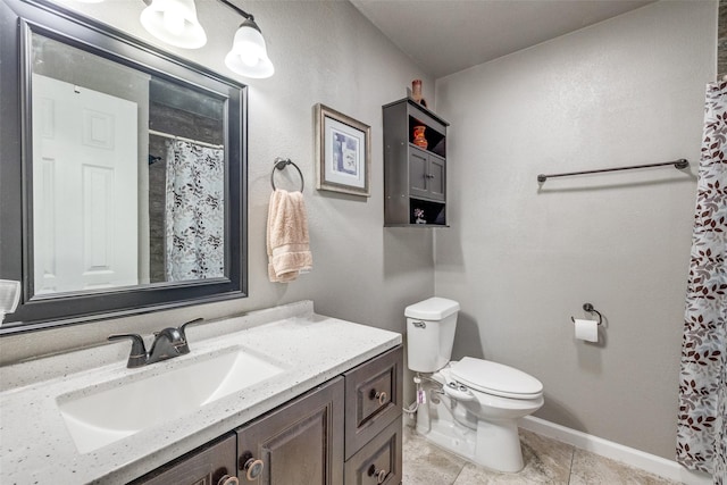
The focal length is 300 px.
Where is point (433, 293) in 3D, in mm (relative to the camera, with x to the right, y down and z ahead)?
(540, 395, 2346)

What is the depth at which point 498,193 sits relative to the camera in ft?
6.82

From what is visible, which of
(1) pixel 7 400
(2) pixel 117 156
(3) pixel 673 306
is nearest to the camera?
(1) pixel 7 400

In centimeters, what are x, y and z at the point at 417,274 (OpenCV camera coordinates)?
(38, 23, 216)

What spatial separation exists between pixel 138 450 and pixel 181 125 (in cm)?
93

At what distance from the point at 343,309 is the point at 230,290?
63 centimetres

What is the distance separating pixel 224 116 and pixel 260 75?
20 centimetres

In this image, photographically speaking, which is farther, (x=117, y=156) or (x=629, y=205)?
(x=629, y=205)

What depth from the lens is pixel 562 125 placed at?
1850mm

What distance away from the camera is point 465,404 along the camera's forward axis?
64.2 inches

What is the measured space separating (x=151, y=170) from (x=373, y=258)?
3.73 feet

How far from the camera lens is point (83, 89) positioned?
82cm

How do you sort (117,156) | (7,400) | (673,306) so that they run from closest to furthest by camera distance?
(7,400), (117,156), (673,306)

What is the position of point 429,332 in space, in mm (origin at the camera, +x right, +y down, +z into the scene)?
(390, 527, 1782)

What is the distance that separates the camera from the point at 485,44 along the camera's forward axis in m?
1.93

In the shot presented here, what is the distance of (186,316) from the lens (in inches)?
39.6

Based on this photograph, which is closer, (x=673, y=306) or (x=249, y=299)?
(x=249, y=299)

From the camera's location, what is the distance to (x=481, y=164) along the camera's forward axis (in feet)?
7.02

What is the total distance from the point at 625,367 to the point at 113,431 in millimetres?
2265

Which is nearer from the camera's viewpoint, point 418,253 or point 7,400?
point 7,400

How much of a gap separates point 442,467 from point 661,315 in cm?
141

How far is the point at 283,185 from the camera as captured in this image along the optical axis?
1.29 m

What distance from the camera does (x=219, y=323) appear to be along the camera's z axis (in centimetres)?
106
